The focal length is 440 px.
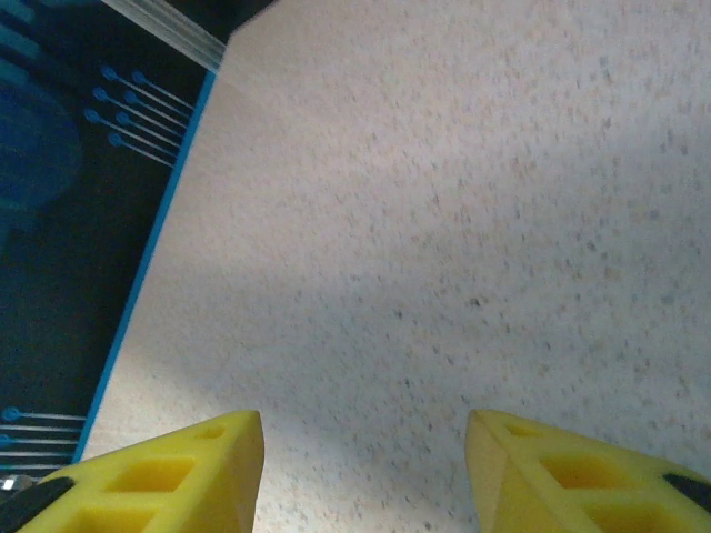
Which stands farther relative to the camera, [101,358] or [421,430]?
[101,358]

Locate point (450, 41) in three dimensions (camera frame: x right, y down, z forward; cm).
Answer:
(7.0, -17.2, 32.3)

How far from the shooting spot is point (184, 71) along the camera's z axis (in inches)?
29.41

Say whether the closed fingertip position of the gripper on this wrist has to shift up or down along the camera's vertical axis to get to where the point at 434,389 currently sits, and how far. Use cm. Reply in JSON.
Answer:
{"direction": "down", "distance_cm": 3.2}

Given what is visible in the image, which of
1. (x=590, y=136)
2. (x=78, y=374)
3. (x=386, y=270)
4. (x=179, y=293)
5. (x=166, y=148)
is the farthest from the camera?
(x=166, y=148)

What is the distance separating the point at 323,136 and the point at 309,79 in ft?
0.332

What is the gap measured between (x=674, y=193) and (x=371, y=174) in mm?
203

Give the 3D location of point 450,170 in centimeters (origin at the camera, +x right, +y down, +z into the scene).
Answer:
(6.1, -6.6, 28.5)

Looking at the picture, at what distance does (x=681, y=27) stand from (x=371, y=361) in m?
0.241

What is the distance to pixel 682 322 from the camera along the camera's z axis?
17.3 centimetres

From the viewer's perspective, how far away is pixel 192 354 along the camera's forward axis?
461mm

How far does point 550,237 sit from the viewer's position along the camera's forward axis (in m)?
0.223

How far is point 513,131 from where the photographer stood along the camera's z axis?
258 millimetres

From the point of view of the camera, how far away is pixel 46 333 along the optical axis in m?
0.637

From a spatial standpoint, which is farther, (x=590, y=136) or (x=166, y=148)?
(x=166, y=148)

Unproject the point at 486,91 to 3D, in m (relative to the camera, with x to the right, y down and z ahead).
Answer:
(0.085, -0.118, 0.284)

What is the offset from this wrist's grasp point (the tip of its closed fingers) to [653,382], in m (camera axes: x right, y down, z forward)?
(0.118, 0.010, 0.080)

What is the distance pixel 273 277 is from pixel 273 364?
0.082m

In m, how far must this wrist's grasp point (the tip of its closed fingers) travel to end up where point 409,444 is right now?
0.166

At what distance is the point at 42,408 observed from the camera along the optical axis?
0.640 meters

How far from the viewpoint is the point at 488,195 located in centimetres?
25.8

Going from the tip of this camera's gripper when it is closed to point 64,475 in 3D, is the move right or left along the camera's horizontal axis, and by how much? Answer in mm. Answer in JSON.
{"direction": "left", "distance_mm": 45}

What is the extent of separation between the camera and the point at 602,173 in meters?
0.213

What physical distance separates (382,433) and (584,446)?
201 millimetres

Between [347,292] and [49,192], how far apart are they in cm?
55.5

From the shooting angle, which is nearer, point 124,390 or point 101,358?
point 124,390

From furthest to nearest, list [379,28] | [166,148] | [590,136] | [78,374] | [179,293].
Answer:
[166,148], [78,374], [179,293], [379,28], [590,136]
